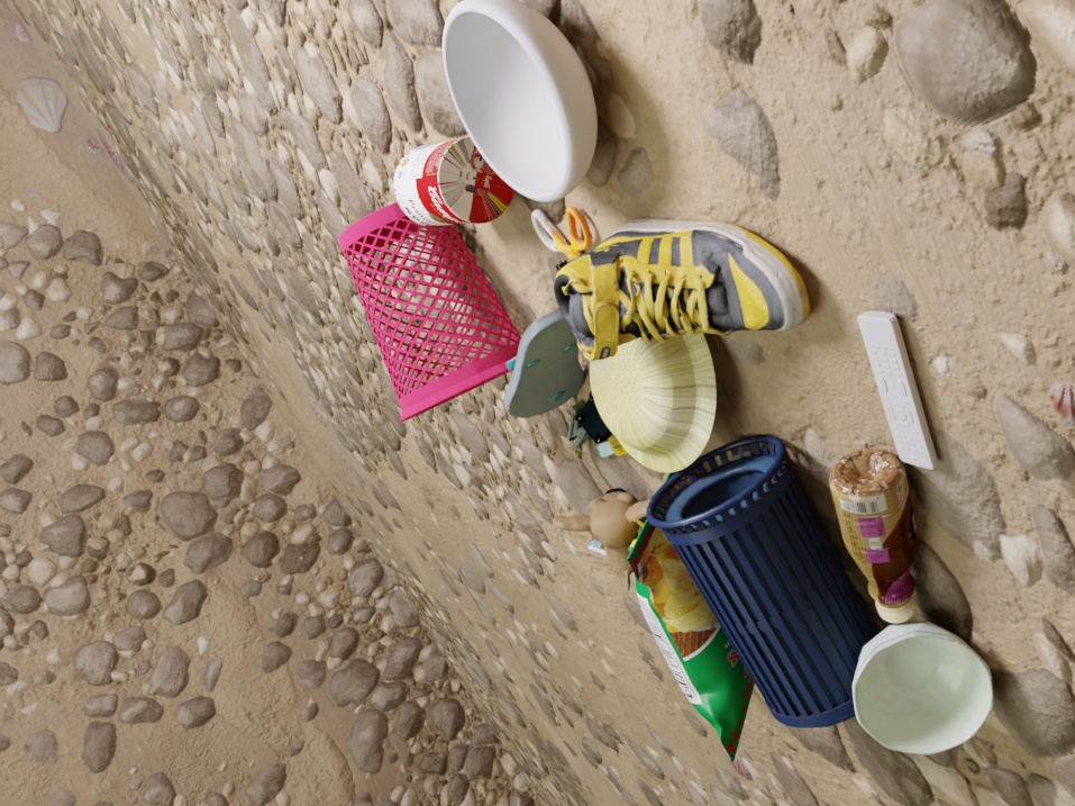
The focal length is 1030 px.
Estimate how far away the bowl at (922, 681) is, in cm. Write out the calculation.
Opposite edges: (852, 690), (993, 690)
True size across the view: about 12.2 cm
Size in the image = 993 - 852 = 141 px
Distance from the camera = focal length * true size / size in the image = 1030 * 12.2 / 141 = 89.1 cm
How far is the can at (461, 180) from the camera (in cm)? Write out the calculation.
Opposite edges: (393, 190), (513, 190)
True size across the view: about 12.6 cm
Size in the image = 513 - 393 = 120 px
Distance from the camera = focal length * true size / size in the image = 1030 * 12.6 / 120 = 108.2 cm
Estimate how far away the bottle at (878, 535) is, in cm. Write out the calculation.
Opposite edges: (859, 449), (903, 622)
True size across the view: about 14.7 cm
Size in the image = sqrt((903 - 859)^2 + (622 - 449)^2) = 179 px
Distance from the camera = focal length * true size / size in the image = 1030 * 14.7 / 179 = 84.6 cm
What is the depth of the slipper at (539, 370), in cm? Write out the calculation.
Opposite edges: (544, 315), (544, 413)
True size across the view: about 10.6 cm
Size in the image = 413 - 315 = 98 px
Distance from the camera = focal length * true size / size in the image = 1030 * 10.6 / 98 = 111.4 cm
